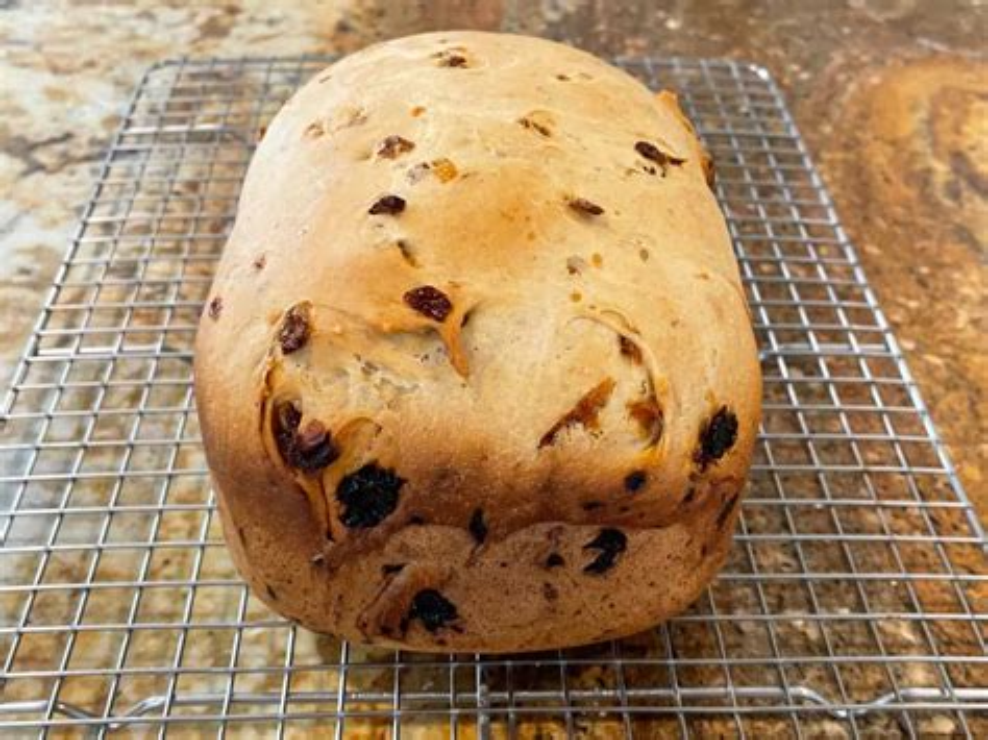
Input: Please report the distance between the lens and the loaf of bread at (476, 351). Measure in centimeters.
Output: Looks like 37.8 centimeters.
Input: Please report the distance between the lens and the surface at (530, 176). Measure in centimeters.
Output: Looks like 41.0 centimeters.
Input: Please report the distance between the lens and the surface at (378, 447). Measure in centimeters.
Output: Looks like 37.1 centimeters.
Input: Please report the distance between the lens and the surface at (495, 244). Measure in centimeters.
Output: Looks like 39.1 centimeters.
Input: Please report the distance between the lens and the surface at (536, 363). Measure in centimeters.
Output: Looks like 37.7 centimeters.
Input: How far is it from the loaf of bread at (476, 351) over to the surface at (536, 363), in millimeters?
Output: That's roughly 15 millimeters.
